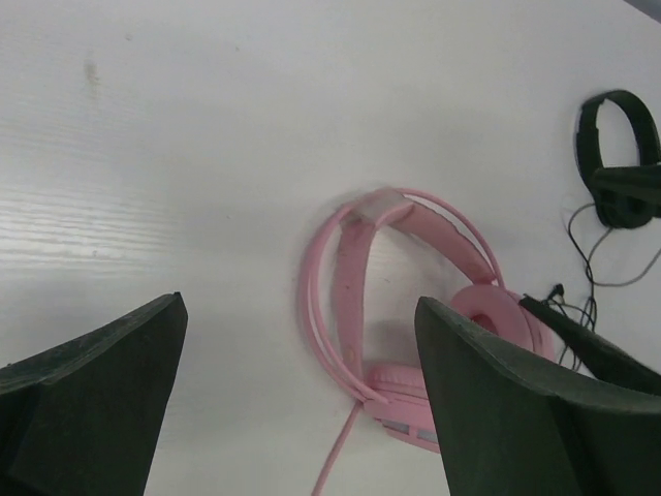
> Taking max over x of the image's centre point and the ear cup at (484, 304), which would be picked, the centre or the object?
the object
> If this image were split down the middle into two tiles, which tile would hold the ear cup, left or right?
right
> Is the gripper's horizontal pixel coordinate larger or smaller than the pink headphones's, when x is measured from the left edge of the camera image?
smaller
> Using top-left origin pixel coordinates, which of the pink headphones or the ear cup has the maximum vertical coordinate?
the pink headphones
